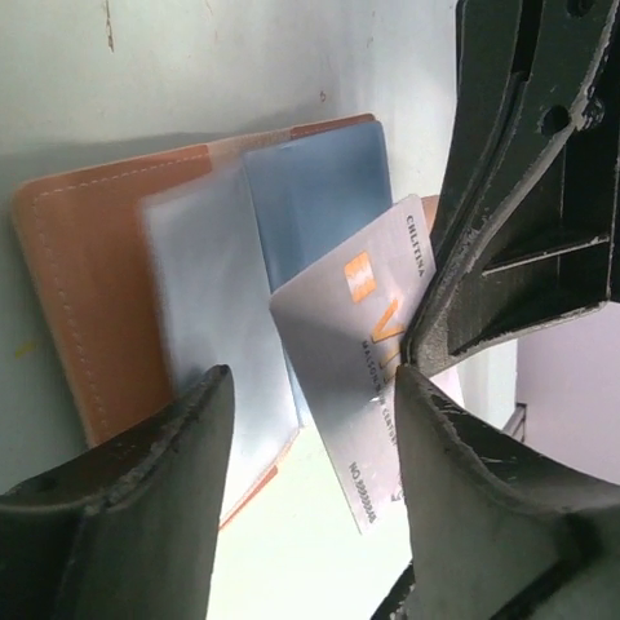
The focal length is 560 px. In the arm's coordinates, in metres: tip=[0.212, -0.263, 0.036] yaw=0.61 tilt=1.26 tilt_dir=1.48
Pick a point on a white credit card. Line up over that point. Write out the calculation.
White credit card: at (344, 306)
Going straight down, the gripper lands at: (312, 378)
Offset right in the image ~ -0.008 m (as if seen from straight overhead; perspective puts the point's pixel right of the landing spot)
Offset up in the image ~ 0.019 m
Image right, in the arm's axes = (cos(yaw), sin(yaw)) = (cos(0.61), sin(0.61)) = (0.820, 0.573)
Image up, in the arm's axes = (-sin(yaw), cos(yaw)) = (-0.573, 0.820)
Move = offset right * image right + offset up * image up = -0.008 * (0.820, 0.573) + 0.019 * (-0.573, 0.820) = (-0.017, 0.011) m
Target = tip + move = (0.212, -0.263) + (-0.017, 0.011) = (0.195, -0.252) m
Length of the move = sqrt((-0.017)**2 + 0.011**2) = 0.02025 m
Already lined up (within 0.02 m)? 0.02025 >= 0.02, so no
